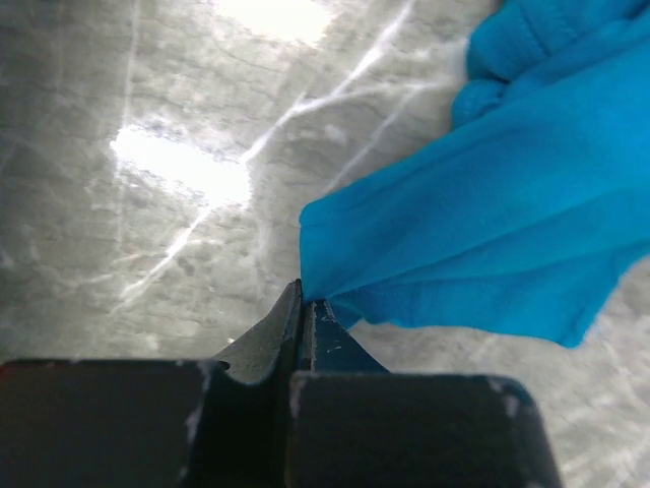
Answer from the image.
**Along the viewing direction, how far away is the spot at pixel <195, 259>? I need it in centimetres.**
Around 16.1 cm.

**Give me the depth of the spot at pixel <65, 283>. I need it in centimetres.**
Roughly 16.2 cm from the viewpoint.

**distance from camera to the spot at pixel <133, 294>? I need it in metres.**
That's 0.165 m.

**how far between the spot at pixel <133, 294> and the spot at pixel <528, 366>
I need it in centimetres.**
About 18.3 cm, straight-line.

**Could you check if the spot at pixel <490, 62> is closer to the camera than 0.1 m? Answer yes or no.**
No.

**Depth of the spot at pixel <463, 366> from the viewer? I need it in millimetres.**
Approximately 187 mm.

